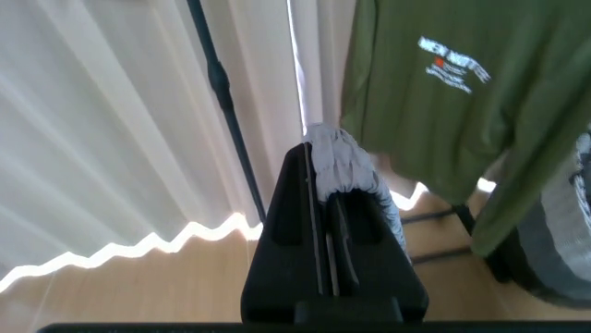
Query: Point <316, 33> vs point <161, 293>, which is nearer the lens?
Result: point <316, 33>
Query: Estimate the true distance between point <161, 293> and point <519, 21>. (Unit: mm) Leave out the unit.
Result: 1272
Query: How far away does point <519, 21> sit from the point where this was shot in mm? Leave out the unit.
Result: 459
